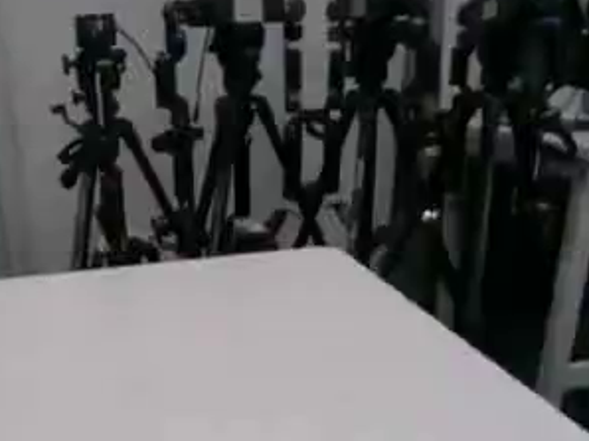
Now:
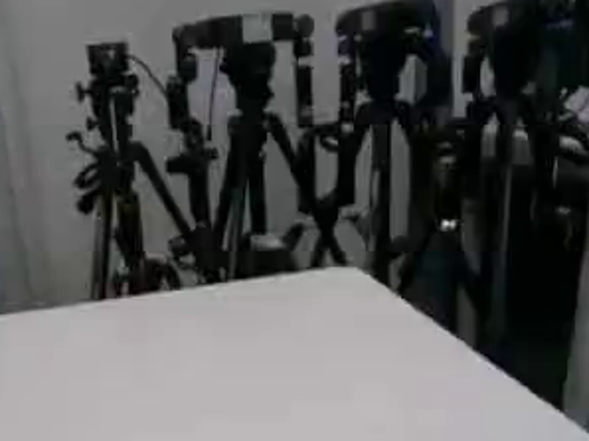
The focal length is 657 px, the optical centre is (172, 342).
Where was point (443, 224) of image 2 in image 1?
[425, 214]
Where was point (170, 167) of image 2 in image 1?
[156, 145]
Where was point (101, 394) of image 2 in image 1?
[79, 363]
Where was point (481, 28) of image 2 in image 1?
[470, 20]
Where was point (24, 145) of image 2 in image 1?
[8, 117]
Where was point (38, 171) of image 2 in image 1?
[21, 143]
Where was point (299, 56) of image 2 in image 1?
[289, 39]
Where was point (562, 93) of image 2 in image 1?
[547, 90]
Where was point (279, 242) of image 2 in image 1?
[262, 227]
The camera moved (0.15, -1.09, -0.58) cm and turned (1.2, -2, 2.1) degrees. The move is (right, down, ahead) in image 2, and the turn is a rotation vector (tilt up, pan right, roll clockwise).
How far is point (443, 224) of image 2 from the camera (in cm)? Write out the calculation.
In image 1: (425, 214)
Lens distortion: small
Without the rotation = (425, 214) rotated by (-1.2, 2, -2.1) degrees = (446, 217)
Shift in y = 217 - 224 = -7 px, too small to triangulate
Estimated depth ≈ 118.2 cm
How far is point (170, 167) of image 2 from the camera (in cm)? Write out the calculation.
In image 1: (156, 145)
Lens distortion: small
Without the rotation = (156, 145) rotated by (-1.2, 2, -2.1) degrees = (172, 160)
Shift in y = 160 - 167 = -7 px, too small to triangulate
Estimated depth ≈ 119.3 cm
